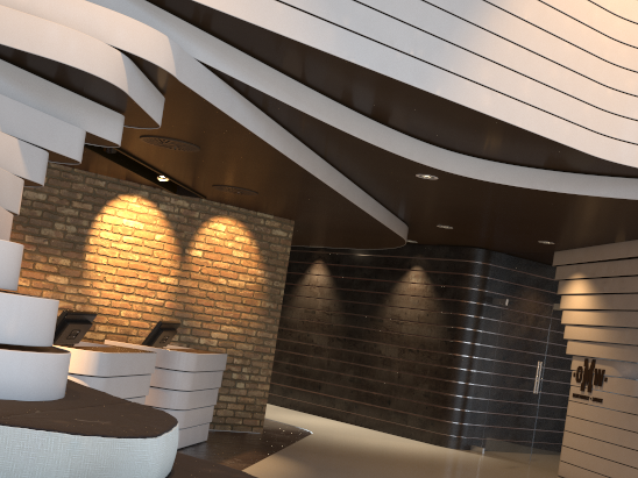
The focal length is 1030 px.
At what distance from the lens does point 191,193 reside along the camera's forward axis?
11197 millimetres

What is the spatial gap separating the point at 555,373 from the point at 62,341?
6841 mm

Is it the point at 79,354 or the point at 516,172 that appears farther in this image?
the point at 516,172

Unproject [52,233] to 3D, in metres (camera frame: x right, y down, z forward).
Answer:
(-2.62, -0.05, 10.36)

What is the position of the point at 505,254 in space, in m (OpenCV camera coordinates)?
(2.50, 0.20, 13.65)

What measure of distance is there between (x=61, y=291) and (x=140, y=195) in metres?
1.31

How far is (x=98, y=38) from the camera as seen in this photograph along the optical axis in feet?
17.0

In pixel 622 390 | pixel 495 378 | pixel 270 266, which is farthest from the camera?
pixel 495 378

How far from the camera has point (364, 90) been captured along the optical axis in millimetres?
6812

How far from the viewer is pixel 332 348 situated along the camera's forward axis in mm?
15488

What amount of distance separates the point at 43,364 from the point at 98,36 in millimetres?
2201

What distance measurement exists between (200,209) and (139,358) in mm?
3698

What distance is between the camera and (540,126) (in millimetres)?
7251

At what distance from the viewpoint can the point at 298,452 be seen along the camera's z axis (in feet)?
34.5

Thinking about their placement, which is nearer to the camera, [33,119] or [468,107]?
[33,119]

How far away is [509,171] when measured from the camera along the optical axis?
844 centimetres

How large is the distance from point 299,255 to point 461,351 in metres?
3.91

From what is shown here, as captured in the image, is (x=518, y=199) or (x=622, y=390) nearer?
(x=518, y=199)

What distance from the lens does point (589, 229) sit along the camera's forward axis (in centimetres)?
1030

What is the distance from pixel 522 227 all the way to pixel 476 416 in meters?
3.60

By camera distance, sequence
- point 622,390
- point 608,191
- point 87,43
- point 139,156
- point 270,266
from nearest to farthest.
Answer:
point 87,43, point 608,191, point 139,156, point 622,390, point 270,266

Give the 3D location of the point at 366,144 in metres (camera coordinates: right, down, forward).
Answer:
(0.36, -0.70, 7.71)

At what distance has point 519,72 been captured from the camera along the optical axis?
710 centimetres
